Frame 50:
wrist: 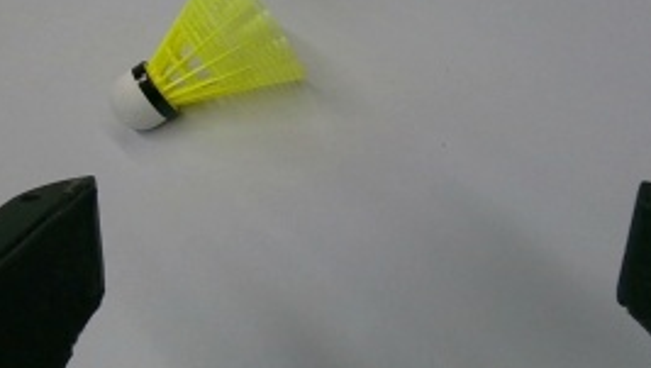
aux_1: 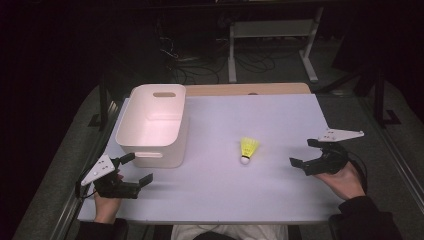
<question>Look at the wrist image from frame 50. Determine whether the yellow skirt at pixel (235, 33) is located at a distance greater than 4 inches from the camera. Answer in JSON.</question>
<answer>{"answer": true}</answer>
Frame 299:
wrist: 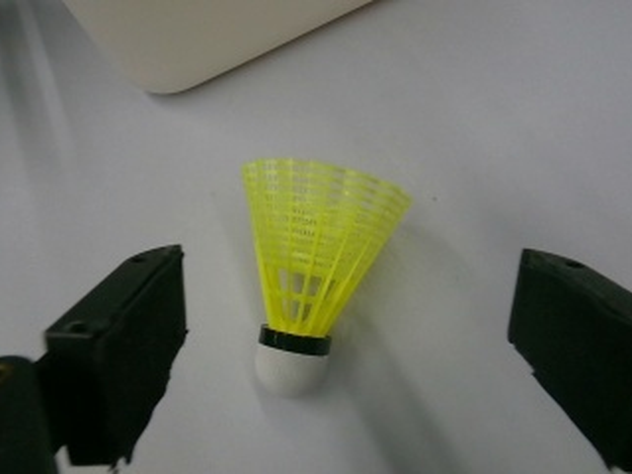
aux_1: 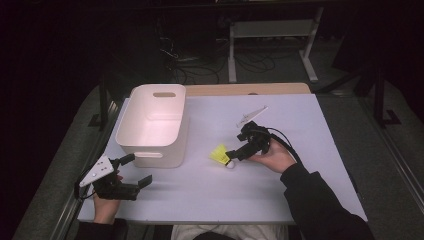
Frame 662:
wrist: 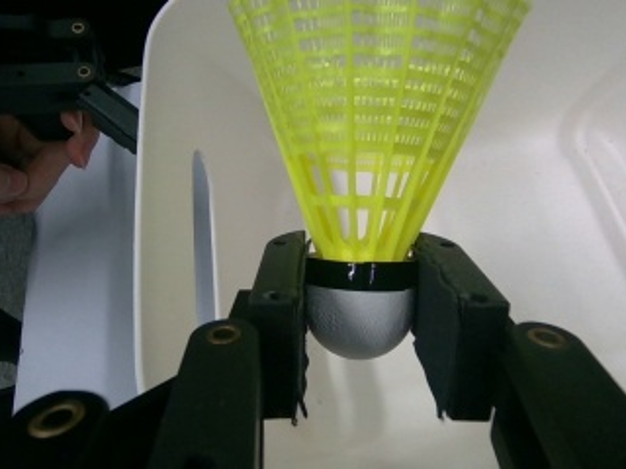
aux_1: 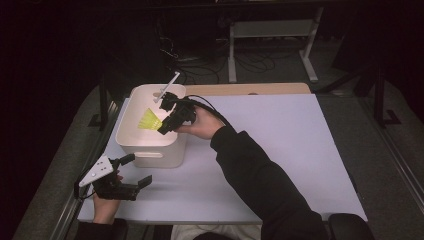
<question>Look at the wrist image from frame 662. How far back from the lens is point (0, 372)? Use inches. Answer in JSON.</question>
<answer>{"answer_in": 37.1}</answer>
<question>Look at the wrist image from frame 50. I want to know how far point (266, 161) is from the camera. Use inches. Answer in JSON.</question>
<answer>{"answer_in": 8.7}</answer>
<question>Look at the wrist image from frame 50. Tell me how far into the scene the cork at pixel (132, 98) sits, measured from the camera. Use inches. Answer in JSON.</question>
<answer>{"answer_in": 8.5}</answer>
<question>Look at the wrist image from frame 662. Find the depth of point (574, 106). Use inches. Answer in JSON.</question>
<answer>{"answer_in": 10.4}</answer>
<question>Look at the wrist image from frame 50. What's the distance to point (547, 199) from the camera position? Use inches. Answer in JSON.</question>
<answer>{"answer_in": 7.9}</answer>
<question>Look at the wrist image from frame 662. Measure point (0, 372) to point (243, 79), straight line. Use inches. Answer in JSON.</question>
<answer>{"answer_in": 41.8}</answer>
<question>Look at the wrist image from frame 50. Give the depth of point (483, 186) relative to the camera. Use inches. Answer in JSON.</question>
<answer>{"answer_in": 8.1}</answer>
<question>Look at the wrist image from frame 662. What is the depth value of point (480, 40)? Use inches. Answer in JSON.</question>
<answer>{"answer_in": 2.9}</answer>
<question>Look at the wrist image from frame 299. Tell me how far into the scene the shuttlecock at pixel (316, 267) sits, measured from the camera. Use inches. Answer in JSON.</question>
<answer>{"answer_in": 5.9}</answer>
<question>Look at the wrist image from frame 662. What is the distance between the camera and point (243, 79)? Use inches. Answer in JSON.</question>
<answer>{"answer_in": 8.1}</answer>
